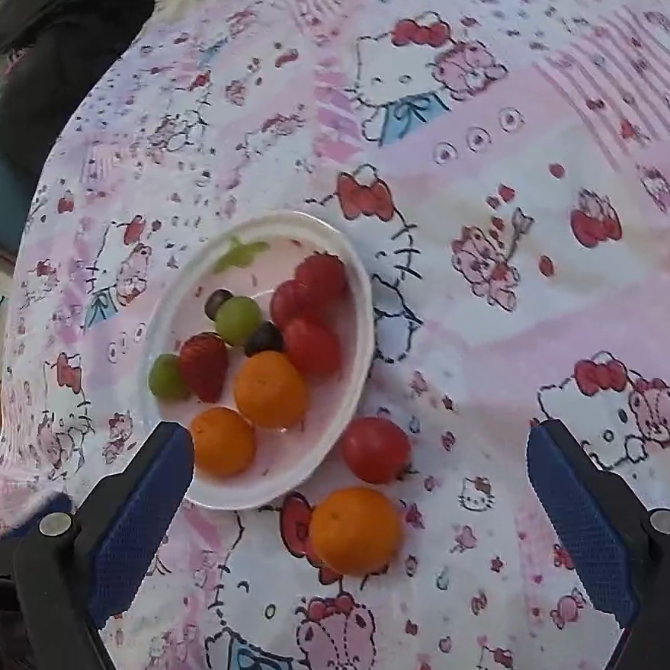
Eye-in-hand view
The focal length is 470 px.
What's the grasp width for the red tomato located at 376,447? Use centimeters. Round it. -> 3 cm.
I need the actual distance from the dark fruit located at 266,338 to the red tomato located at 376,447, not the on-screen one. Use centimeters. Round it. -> 11 cm.
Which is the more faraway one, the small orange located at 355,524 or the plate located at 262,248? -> The plate.
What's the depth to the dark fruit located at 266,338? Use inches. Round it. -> 11 in.
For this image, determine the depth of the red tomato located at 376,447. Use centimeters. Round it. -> 22 cm.
